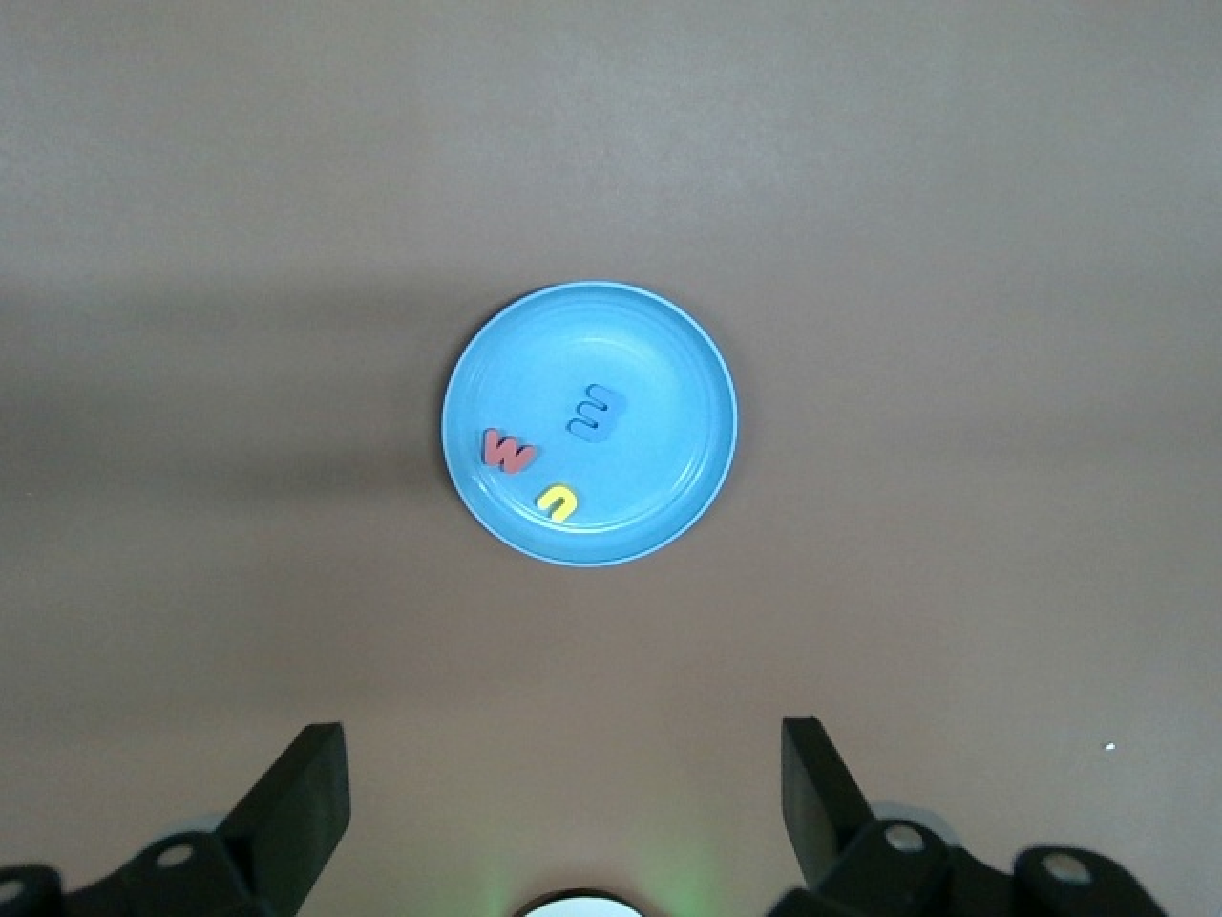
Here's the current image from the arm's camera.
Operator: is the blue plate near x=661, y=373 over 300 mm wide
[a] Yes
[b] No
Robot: b
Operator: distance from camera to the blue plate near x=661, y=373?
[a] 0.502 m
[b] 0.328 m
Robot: a
